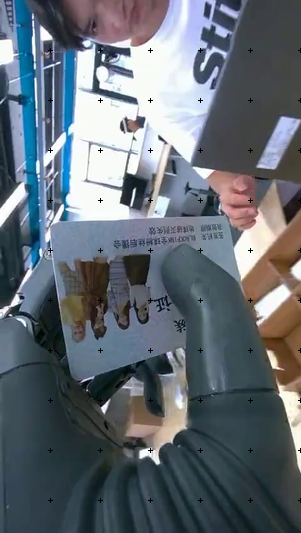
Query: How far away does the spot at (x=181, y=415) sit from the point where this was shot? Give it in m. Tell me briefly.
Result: 0.888m, roughly.
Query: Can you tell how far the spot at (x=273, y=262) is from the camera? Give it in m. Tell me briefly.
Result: Looks like 0.339m.
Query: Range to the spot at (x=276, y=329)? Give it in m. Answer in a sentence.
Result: It's roughly 0.369m from the lens.
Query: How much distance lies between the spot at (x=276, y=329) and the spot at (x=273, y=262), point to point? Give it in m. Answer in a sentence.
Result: That's roughly 0.099m.
